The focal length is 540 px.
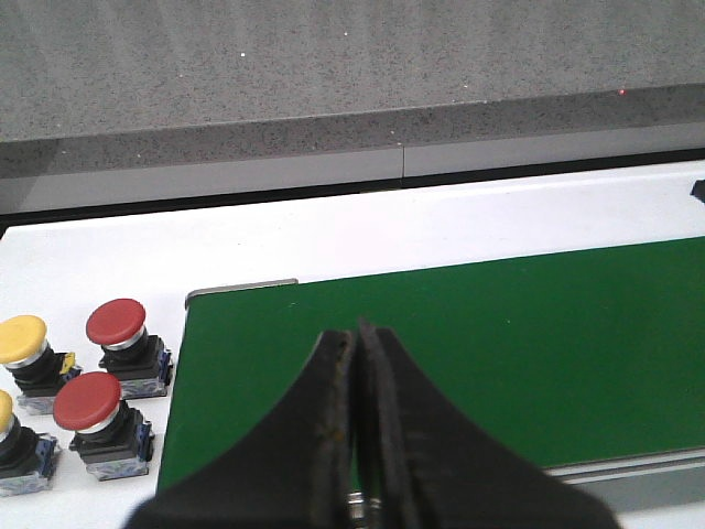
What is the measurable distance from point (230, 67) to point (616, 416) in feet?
1.612

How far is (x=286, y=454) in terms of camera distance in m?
0.068

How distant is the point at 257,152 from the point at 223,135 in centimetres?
3.7

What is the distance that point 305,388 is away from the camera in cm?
9.0

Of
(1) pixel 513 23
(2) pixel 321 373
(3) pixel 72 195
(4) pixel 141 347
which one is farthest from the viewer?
(1) pixel 513 23

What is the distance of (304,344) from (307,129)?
23.9 cm

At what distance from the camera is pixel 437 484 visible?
0.060m

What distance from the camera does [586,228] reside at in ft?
1.658

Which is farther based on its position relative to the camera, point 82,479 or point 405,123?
point 405,123

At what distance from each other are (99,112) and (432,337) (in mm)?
393

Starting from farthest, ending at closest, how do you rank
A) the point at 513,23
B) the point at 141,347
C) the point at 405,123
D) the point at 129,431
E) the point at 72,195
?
the point at 513,23, the point at 72,195, the point at 405,123, the point at 141,347, the point at 129,431

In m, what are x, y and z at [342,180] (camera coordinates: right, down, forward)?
(-0.012, -0.063, 0.565)

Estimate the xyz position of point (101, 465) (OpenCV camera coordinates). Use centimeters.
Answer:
(-15.7, 14.1, 34.0)

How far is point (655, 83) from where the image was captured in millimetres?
508

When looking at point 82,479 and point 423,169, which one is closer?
point 82,479

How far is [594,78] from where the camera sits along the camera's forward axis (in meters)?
0.519

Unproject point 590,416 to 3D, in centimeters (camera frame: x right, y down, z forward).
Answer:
(12.8, 9.5, 29.4)

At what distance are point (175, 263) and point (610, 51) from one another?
1.592 feet

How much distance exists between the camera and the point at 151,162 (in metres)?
0.526

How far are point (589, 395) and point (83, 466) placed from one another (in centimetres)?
32.4

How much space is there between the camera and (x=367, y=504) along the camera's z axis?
9.4cm

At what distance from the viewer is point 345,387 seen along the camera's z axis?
0.094 m

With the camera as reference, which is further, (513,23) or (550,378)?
(513,23)
